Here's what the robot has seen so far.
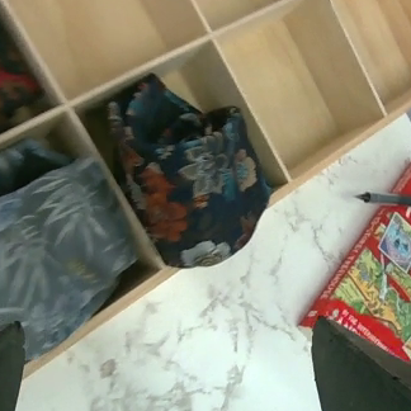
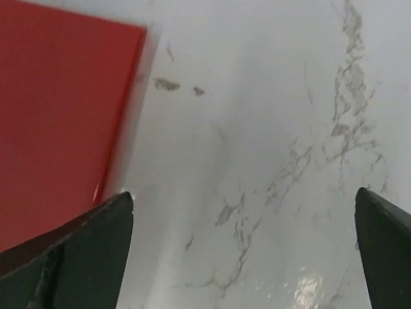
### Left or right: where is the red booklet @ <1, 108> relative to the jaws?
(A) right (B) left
B

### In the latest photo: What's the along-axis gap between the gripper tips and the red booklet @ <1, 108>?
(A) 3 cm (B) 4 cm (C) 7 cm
B

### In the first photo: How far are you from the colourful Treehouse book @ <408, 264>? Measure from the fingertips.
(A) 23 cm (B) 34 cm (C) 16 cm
B

